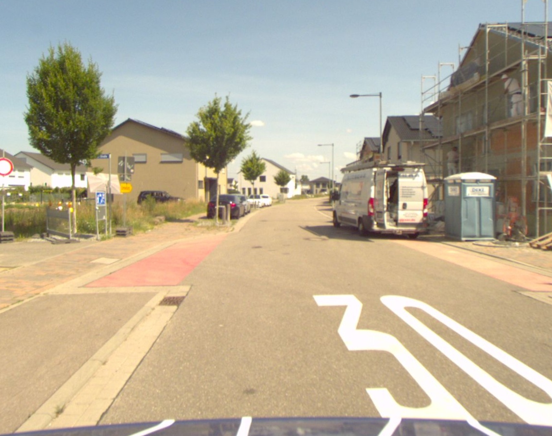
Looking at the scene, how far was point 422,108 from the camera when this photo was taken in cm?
2497

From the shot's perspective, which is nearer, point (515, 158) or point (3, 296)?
point (3, 296)

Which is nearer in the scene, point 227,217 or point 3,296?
point 3,296

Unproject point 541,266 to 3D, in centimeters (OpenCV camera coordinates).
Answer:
(626, 113, 1102)

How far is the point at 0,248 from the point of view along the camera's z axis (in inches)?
504

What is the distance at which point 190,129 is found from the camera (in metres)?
21.5

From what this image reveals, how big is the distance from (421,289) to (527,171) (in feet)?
37.6

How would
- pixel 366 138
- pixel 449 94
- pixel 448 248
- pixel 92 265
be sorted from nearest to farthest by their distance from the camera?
pixel 92 265 < pixel 448 248 < pixel 449 94 < pixel 366 138

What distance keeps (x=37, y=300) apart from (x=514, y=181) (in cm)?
1527

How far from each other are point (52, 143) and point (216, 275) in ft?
26.9

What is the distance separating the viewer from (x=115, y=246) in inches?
533

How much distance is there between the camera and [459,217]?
48.0ft

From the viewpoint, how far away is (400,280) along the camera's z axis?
881 centimetres

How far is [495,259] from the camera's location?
1191cm

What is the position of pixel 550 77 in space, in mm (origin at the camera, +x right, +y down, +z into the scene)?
(9214, -4787, 15358)

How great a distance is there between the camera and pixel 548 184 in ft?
48.0

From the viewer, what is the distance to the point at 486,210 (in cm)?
1445

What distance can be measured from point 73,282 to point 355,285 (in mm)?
5427

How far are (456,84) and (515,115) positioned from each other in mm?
5423

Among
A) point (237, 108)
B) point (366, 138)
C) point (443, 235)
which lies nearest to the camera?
point (443, 235)

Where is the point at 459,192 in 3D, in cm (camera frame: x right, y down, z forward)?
(582, -85, 1459)

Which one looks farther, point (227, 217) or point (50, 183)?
point (50, 183)

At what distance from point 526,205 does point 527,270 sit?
5431 mm
